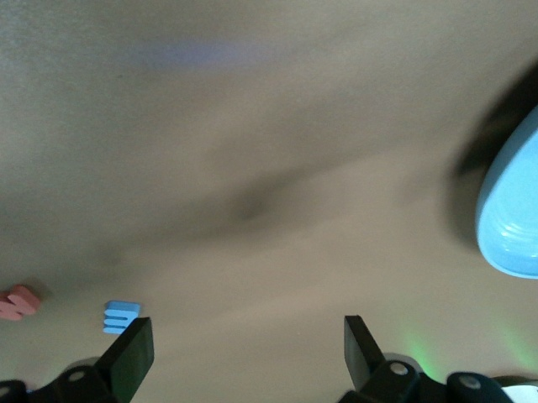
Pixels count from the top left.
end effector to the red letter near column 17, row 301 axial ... 2.3 in
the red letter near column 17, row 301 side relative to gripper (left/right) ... Left
